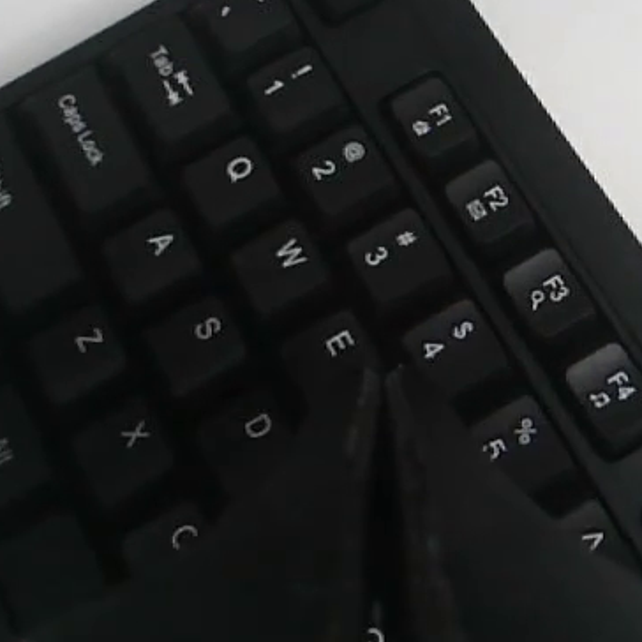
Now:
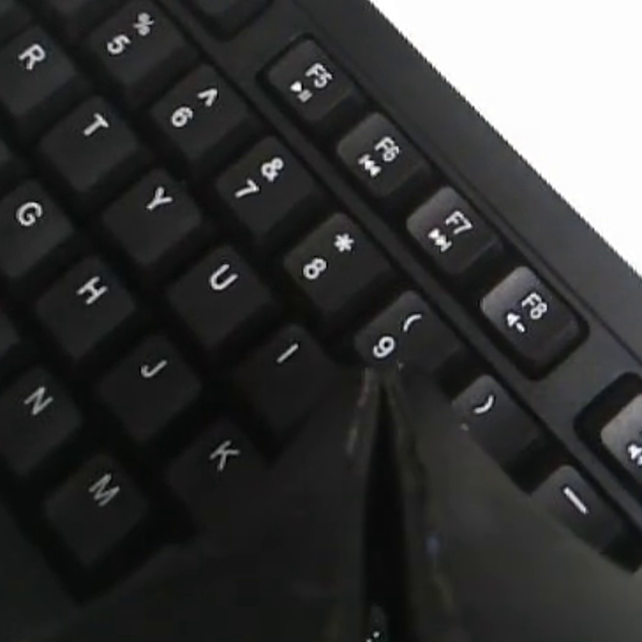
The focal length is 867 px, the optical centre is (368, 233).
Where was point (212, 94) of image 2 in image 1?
[596, 534]
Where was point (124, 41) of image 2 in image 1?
[500, 444]
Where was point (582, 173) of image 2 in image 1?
out of view
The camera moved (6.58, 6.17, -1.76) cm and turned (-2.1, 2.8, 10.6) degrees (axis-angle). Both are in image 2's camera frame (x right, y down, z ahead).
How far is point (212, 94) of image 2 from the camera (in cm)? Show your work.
In image 1: (596, 534)
Lens distortion: small
Corrected for the turn = (596, 534) rotated by (2.1, -2.8, -10.6) degrees = (596, 454)
Disparity in x = 596 - 212 = 384 px
Pixels from centre = 596 - 368 = 228 px
Depth = (focal length × move right - pixels from centre × move ahead) / disparity = (867 × 6.58 - 228 × (-1.76)) / 384 = (5704.86 - (-401.28)) / 384 = 6106.14 / 384 = 15.9 cm
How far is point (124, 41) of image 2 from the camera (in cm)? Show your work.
In image 1: (500, 444)
Lens distortion: small
Corrected for the turn = (500, 444) rotated by (2.1, -2.8, -10.6) degrees = (489, 386)
Disparity in x = 489 - 124 = 365 px
Pixels from centre = 489 - 368 = 121 px
Depth = (focal length × move right - pixels from centre × move ahead) / disparity = (867 × 6.58 - 121 × (-1.76)) / 365 = (5704.86 - (-212.96)) / 365 = 5917.82 / 365 = 16.2 cm
